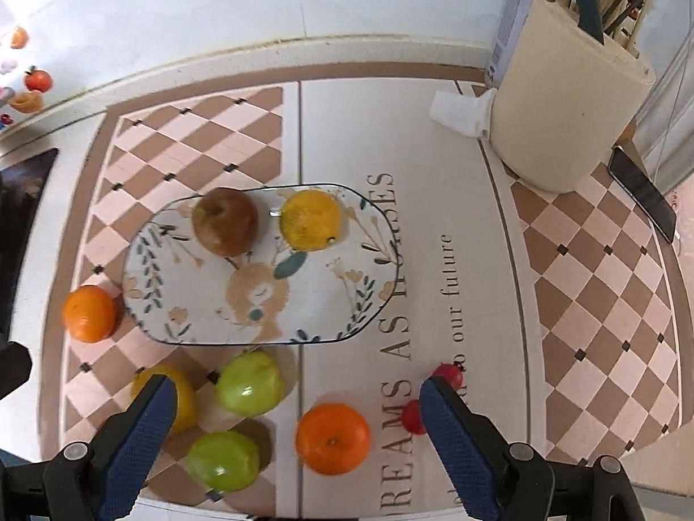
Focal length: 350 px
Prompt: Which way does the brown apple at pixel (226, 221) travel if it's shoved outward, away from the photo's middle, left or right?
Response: left

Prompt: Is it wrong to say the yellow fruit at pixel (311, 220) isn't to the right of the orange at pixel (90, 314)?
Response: yes

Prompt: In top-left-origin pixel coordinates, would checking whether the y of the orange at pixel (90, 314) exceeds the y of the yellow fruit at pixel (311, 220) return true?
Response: yes

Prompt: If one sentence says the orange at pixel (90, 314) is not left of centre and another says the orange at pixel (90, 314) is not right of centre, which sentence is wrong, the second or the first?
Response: the first

